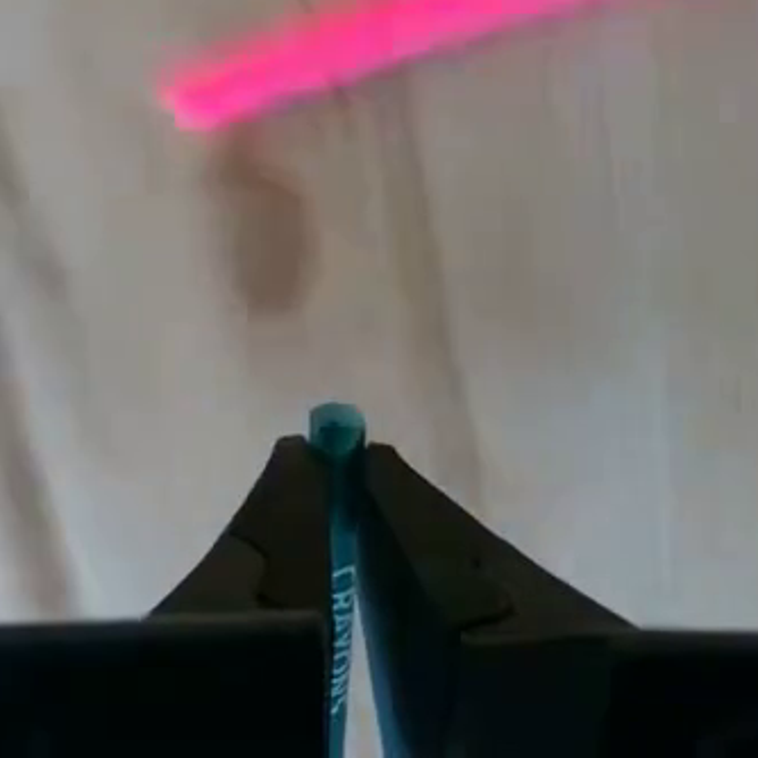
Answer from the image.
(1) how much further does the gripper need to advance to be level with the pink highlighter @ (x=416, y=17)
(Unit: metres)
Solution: 0.025 m
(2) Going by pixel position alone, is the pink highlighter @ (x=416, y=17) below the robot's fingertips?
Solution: no
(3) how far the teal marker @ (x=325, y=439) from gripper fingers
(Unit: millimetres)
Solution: 15 mm
